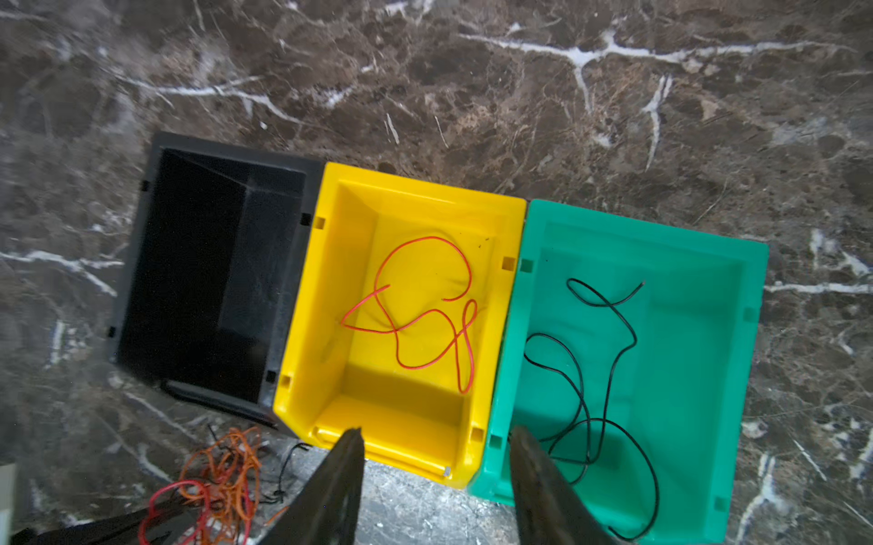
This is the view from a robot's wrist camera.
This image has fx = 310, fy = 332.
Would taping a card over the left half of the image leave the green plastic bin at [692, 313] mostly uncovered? yes
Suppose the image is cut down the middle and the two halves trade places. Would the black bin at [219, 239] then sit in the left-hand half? no
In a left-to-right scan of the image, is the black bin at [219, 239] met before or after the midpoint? before
